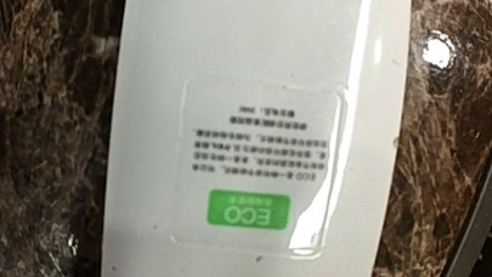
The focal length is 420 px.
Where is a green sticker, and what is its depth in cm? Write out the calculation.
Pixel: (232, 209)
Edges: (209, 207), (288, 213)
Size in the image = sqrt((288 - 209)**2 + (213 - 207)**2) = 79 px
Actual size ~ 1.4 cm
Distance = focal length * actual size / size in the image = 420 * 1.4 / 79 = 7.4 cm
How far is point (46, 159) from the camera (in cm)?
9.3
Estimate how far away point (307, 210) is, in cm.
7.3
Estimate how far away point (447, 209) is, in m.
0.09
